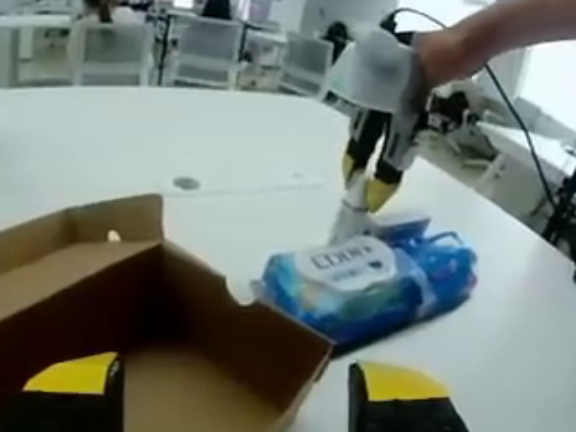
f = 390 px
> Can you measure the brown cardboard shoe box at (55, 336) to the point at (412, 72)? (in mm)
356 millimeters
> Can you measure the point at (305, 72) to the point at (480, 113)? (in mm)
2772 millimeters
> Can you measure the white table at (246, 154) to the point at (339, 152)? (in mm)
247 millimeters
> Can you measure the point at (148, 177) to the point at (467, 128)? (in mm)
4831 millimeters
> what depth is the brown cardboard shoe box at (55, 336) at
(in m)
0.216 meters
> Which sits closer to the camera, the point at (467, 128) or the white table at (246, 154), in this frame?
The white table at (246, 154)
